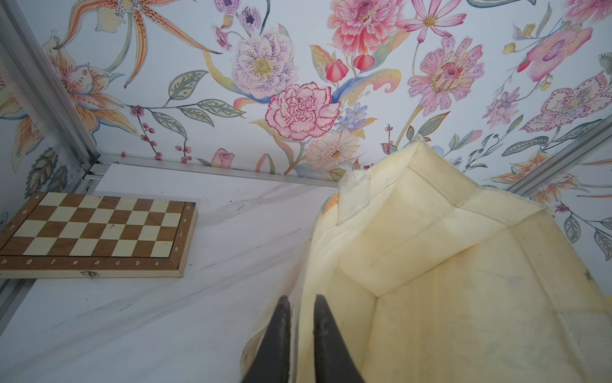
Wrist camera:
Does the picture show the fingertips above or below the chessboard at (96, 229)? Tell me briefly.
In the picture, the fingertips are below the chessboard at (96, 229).
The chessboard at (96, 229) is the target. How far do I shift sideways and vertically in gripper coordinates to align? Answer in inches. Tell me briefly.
Move the gripper 12.7 in left and 4.7 in down.
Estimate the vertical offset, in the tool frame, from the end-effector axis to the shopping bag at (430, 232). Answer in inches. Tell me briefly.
The gripper should go 2.4 in down.
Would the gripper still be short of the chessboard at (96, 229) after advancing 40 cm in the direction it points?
no
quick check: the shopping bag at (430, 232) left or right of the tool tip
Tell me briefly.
The shopping bag at (430, 232) lies to the gripper's right.
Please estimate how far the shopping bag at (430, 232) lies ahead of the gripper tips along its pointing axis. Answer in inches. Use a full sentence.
The along-axis distance from the fingertips to the shopping bag at (430, 232) works out to 5.1 in.
